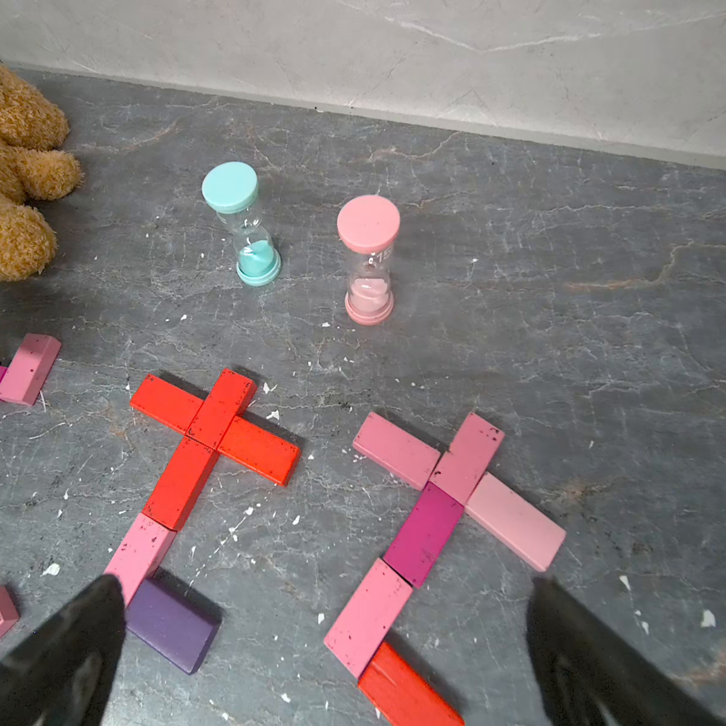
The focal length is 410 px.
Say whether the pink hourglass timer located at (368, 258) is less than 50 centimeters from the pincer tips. Yes.
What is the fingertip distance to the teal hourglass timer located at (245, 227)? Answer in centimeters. 29.7 centimeters.
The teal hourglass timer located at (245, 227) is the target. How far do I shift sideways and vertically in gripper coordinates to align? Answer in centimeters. Left 7.4 centimeters; up 3.1 centimeters.
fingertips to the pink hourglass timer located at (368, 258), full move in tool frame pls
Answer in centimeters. Right 2.4 centimeters; up 2.1 centimeters; forward 23.0 centimeters.
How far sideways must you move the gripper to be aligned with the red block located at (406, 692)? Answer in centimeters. Right 4.4 centimeters.
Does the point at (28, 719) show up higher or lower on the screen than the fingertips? Lower.
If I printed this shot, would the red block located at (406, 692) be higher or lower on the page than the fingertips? Lower.
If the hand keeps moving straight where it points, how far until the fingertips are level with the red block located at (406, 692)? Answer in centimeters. 7.4 centimeters.
